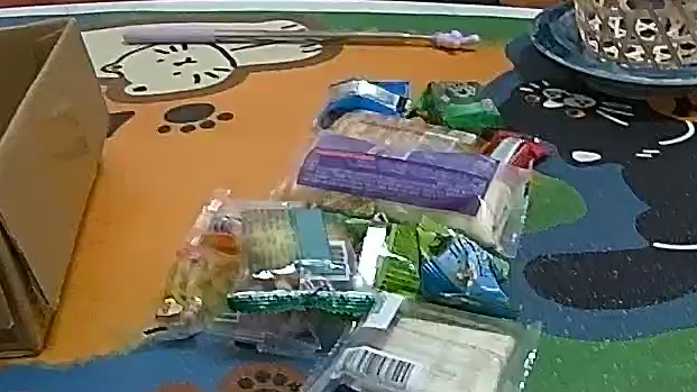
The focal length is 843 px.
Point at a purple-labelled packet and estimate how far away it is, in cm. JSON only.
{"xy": [404, 173], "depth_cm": 43.4}
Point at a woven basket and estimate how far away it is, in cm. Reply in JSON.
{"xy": [641, 3], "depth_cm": 50.4}
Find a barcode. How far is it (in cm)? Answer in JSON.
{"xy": [376, 366], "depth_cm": 32.3}
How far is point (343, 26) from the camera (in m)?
0.712
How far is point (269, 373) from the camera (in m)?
0.368
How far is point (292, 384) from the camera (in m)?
0.359
